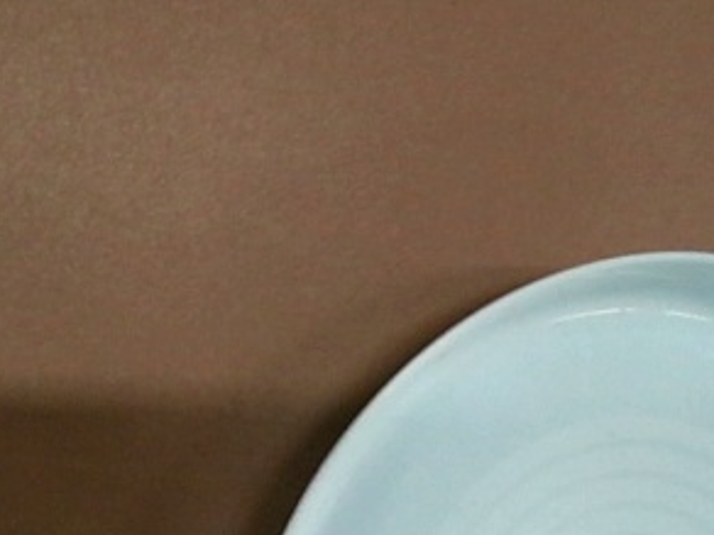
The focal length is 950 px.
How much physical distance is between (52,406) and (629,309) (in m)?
0.120

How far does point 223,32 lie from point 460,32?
50 millimetres

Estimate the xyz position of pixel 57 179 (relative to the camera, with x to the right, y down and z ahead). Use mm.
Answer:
(-56, -16, 177)

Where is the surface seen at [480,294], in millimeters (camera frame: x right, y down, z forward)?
(26, 6, 202)

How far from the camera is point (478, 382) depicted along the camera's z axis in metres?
0.196

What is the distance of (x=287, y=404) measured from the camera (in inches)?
7.43

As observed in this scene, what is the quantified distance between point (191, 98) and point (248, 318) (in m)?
0.044

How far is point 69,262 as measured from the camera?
177 millimetres

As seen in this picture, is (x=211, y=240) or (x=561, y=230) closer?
(x=211, y=240)

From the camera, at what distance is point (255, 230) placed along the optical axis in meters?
0.188

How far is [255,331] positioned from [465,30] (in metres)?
0.077

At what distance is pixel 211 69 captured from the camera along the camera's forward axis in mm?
186

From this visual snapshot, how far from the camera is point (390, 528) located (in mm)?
191

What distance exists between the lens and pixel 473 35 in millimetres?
203

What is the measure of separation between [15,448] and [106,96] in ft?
0.225

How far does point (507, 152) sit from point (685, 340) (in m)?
0.057

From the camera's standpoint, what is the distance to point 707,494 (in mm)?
213

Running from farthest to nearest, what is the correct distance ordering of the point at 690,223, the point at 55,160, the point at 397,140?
1. the point at 690,223
2. the point at 397,140
3. the point at 55,160

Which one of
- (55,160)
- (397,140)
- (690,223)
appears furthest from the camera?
(690,223)

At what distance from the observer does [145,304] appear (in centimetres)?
18.1

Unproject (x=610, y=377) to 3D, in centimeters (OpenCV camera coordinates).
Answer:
(5.4, 2.4, 20.5)

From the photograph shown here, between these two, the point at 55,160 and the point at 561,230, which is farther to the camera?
the point at 561,230
